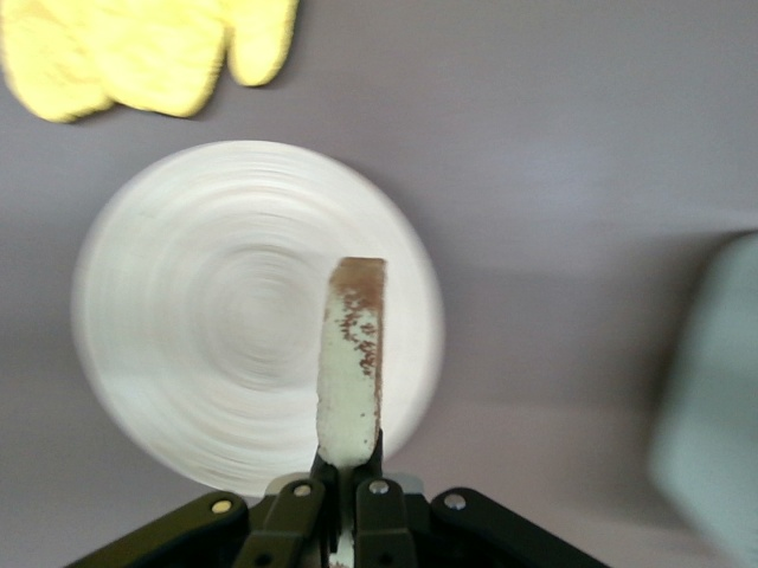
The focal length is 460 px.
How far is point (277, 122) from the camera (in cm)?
38.8
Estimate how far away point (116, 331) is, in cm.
39.0
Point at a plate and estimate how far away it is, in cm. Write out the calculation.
Position in the image: (209, 259)
Opposite edges: (85, 365), (428, 258)
Size in pixels = sqrt((428 - 85)^2 + (365 - 258)^2) = 359 px
Physical size ≈ 30.7 cm
Depth = focal length * physical size / size in pixels = 460 * 30.7 / 359 = 39.3 cm
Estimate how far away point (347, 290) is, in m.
0.138
